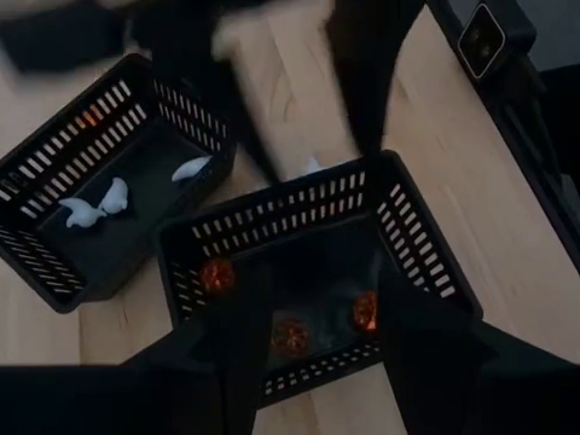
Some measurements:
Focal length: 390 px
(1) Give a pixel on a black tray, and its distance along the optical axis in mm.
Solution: 421,242, 232 mm
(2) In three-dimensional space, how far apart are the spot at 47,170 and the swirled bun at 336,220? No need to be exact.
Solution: I don't see any swirled bun in this image.
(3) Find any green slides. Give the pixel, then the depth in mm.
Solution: I can't spot any green slides.
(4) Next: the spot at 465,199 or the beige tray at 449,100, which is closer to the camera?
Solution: This photo doesn't show any beige tray.
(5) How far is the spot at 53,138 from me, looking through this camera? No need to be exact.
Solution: Approximately 262 mm.
